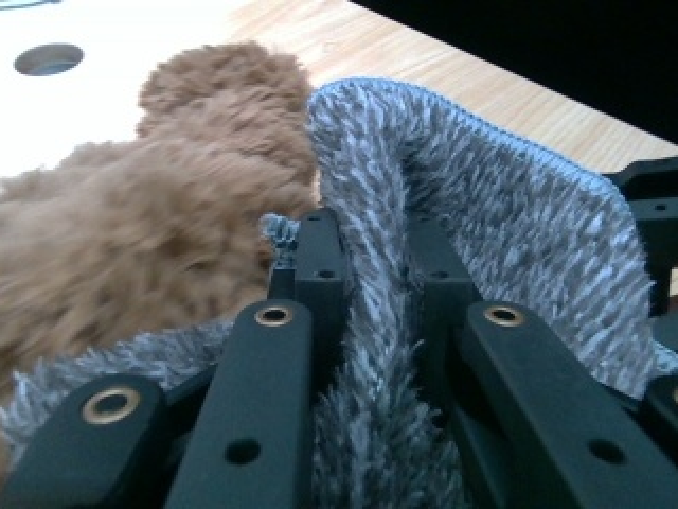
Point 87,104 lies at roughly 31 cm from the camera.
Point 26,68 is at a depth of 33 cm.
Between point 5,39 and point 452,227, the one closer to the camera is point 452,227.
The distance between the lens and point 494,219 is 11 cm.
